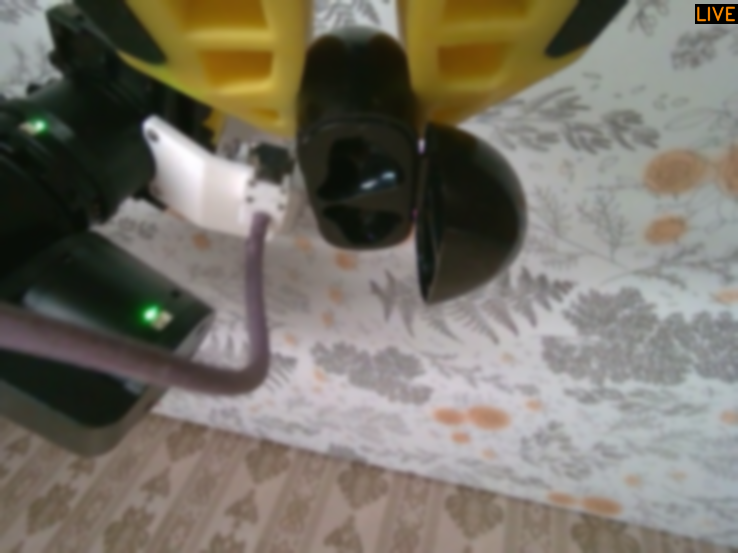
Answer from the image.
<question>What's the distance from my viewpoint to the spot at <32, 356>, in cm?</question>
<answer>15 centimetres.</answer>
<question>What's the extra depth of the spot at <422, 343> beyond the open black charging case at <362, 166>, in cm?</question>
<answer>33 centimetres.</answer>
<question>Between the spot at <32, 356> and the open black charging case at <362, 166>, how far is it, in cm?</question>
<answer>14 centimetres.</answer>
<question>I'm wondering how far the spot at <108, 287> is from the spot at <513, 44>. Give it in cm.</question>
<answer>16 centimetres.</answer>
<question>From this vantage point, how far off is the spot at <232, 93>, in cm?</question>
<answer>7 centimetres.</answer>
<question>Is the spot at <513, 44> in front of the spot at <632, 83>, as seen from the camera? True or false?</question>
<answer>True.</answer>
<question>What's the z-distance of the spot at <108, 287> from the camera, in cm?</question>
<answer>16 centimetres.</answer>
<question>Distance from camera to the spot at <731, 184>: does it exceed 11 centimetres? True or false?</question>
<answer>True.</answer>
